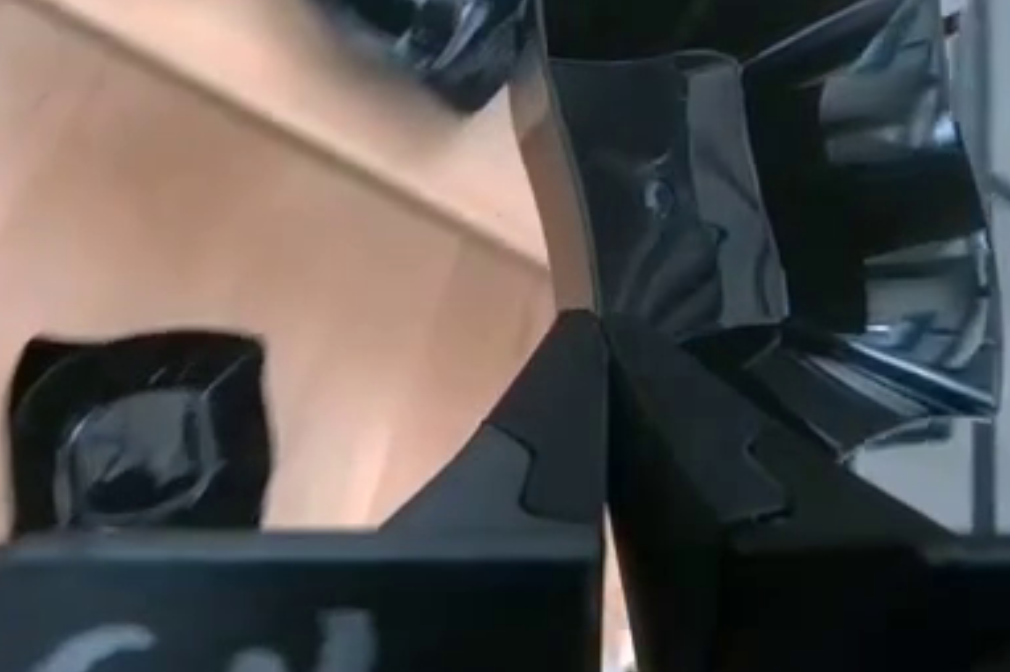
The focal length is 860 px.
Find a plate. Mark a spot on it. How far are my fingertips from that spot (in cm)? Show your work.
Where the fingertips would meet: pixel (584, 358), depth ≈ 10.9 cm
Plate: pixel (136, 432), depth ≈ 30.7 cm
Forward = object depth − fingertip depth = 30.7 − 10.9 = 19.8 cm
Right of the fingertips ≈ -14.1 cm
Down from the fingertips ≈ 6.1 cm
Distance = √(forward² + right² + down²) = √(19.8² + (-14.1)² + 6.1²) = 25.1 cm
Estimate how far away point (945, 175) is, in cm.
14.1
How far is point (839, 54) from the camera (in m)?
0.146
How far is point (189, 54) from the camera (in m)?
0.254
